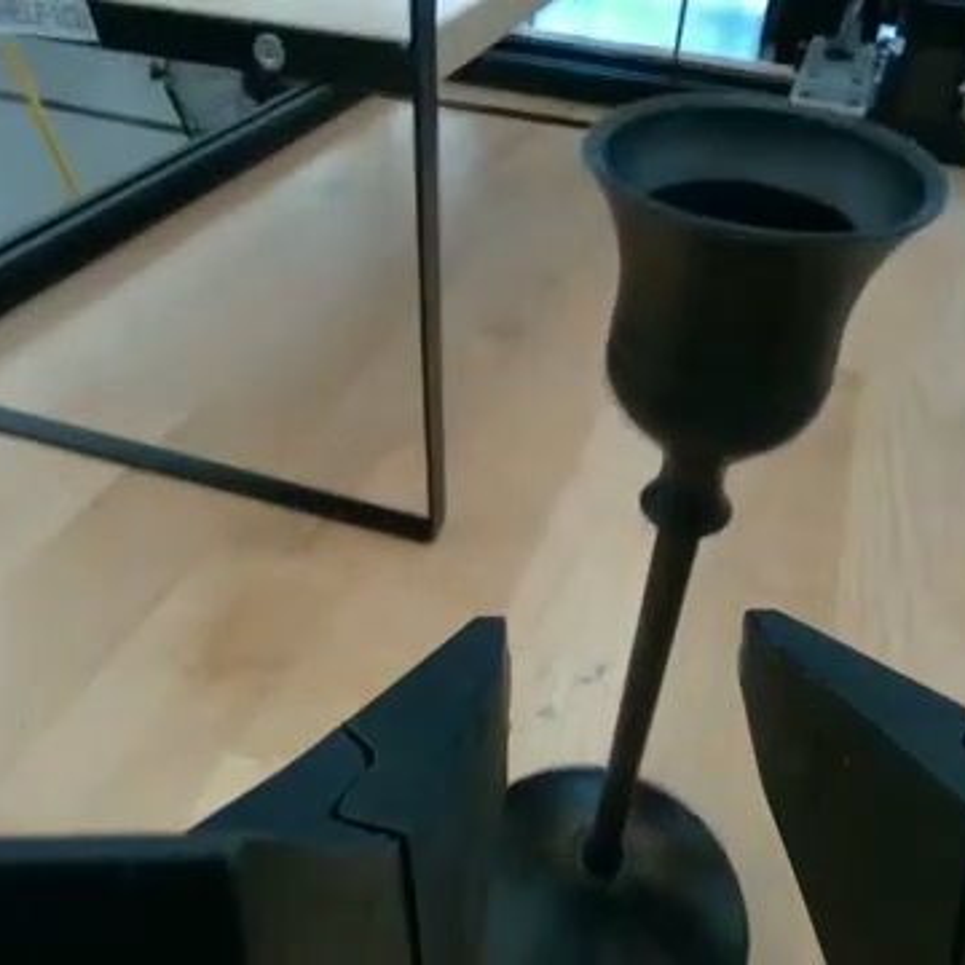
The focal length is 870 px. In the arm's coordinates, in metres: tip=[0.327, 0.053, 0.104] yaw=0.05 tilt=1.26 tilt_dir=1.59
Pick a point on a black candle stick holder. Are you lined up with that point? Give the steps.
Black candle stick holder: at (706, 427)
Spot straight below the gripper: (617, 643)
Offset right in the image ≈ 0.005 m
Offset up in the image ≈ 0.001 m
Image right, in the arm's axes = (cos(yaw), sin(yaw)) = (cos(0.05), sin(0.05)) = (0.999, 0.050)
Image up, in the arm's axes = (-sin(yaw), cos(yaw)) = (-0.050, 0.999)
Move = offset right × image right + offset up × image up = 0.005 × (0.999, 0.050) + 0.001 × (-0.050, 0.999) = (0.005, 0.001) m
New position = tip + move = (0.327, 0.053) + (0.005, 0.001) = (0.332, 0.054) m
Distance to move = √(0.005² + 0.001²) = 0.005 m
Lined up (within 0.02 m)? 0.005 < 0.02, so yes
